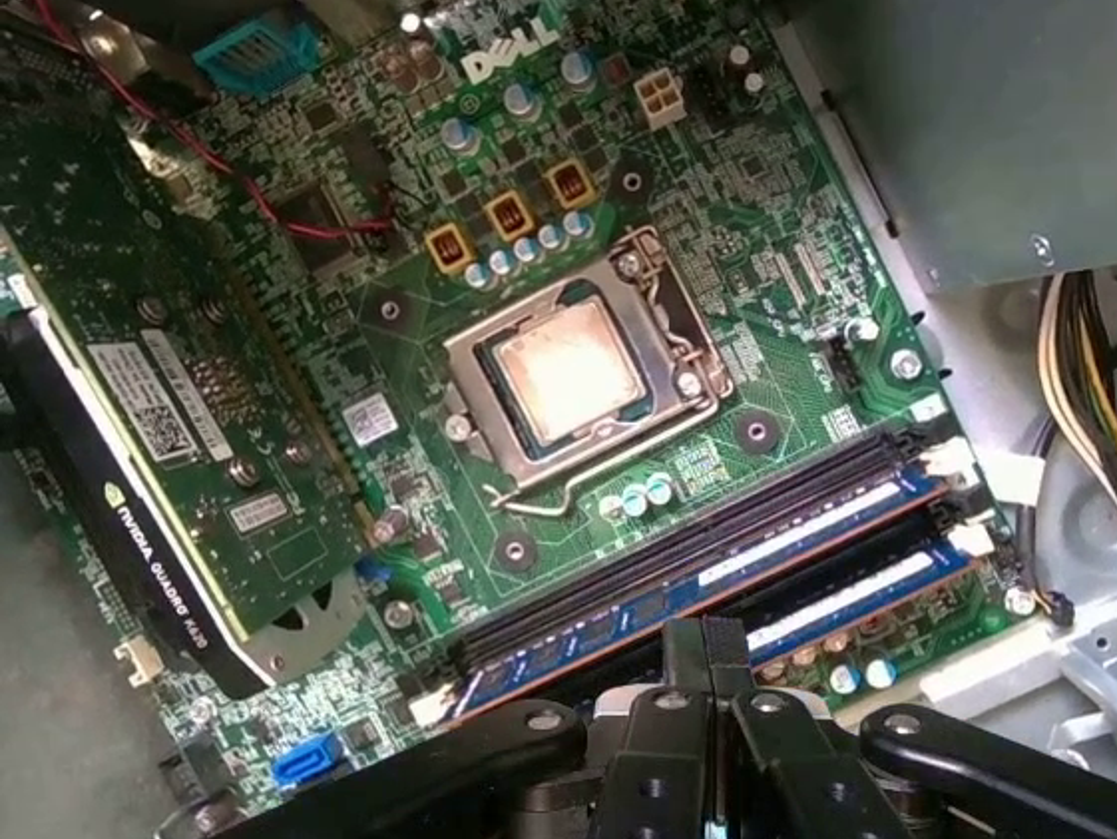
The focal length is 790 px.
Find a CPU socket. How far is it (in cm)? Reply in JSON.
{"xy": [590, 369], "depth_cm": 21.0}
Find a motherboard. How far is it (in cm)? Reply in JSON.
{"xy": [542, 367], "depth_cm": 21.1}
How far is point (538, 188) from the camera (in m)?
0.212
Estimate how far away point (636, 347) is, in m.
0.209
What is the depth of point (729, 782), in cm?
11.8
